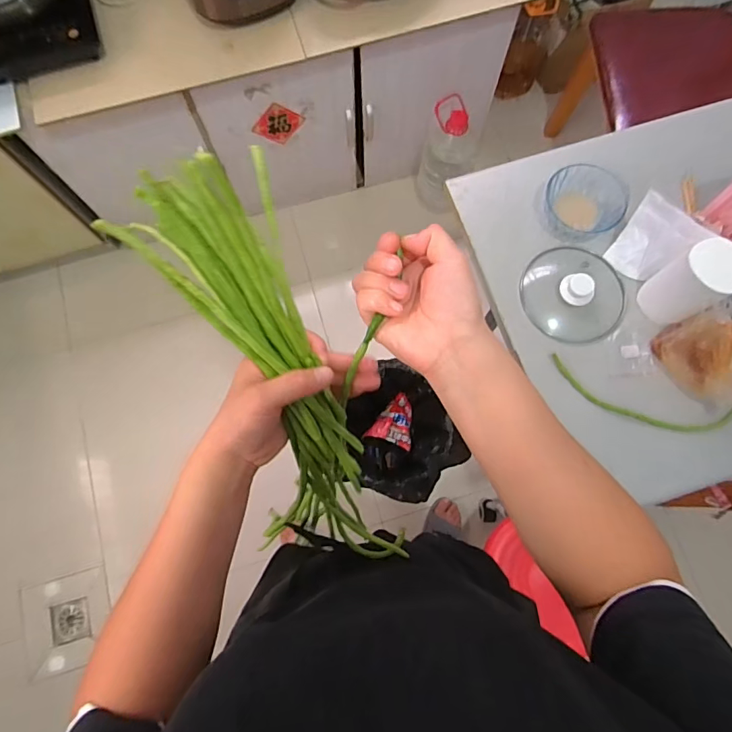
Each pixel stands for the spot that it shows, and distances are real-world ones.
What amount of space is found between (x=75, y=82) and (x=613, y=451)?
4.547ft

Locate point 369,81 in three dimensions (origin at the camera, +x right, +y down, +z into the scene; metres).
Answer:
(0.010, -0.782, 1.299)

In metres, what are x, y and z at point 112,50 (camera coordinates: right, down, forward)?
(-0.602, -0.749, 1.119)

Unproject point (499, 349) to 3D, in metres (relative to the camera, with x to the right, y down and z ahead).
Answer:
(0.093, -0.012, 0.329)

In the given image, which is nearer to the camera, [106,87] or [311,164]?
[106,87]

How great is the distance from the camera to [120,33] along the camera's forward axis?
1123mm

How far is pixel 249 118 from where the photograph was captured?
130.1cm

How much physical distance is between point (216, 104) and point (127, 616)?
1.27 m

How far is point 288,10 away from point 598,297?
1.00 m

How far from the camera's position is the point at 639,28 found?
1.36m

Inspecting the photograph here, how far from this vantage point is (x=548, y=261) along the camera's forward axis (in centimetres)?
80.3

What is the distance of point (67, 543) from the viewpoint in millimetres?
1493

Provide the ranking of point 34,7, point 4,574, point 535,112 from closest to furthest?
1. point 34,7
2. point 4,574
3. point 535,112

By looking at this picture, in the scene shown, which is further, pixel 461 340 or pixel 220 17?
pixel 220 17

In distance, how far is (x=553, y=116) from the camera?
185.0cm

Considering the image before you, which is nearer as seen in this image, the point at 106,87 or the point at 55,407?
the point at 106,87

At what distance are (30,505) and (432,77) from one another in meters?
1.81

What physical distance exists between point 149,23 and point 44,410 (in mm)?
1211

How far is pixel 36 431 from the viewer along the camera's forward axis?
1.58 m

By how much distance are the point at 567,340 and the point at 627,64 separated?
114.9cm

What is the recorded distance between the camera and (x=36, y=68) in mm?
1075

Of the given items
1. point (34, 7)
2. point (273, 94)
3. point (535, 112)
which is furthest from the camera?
point (535, 112)

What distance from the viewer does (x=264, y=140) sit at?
1.36 metres
